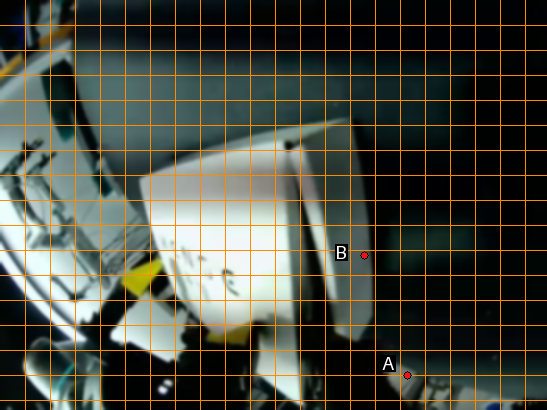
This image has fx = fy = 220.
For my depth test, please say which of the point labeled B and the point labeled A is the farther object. the point labeled A
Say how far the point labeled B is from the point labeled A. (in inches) 88.1 inches
